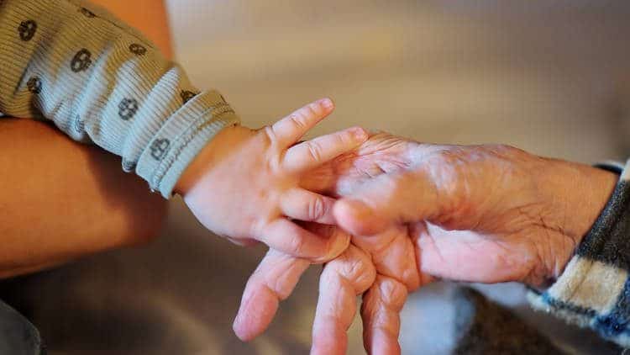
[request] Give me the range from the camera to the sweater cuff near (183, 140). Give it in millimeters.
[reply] 495 millimeters.
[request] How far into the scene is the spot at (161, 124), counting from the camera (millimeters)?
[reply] 495 millimeters.
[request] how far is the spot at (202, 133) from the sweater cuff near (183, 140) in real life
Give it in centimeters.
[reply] 1.0 centimeters.
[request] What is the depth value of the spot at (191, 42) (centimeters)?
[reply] 72.4 centimeters.
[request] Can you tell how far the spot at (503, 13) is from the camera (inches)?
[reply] 28.6 inches.
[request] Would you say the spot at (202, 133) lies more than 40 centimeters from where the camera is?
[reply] Yes.
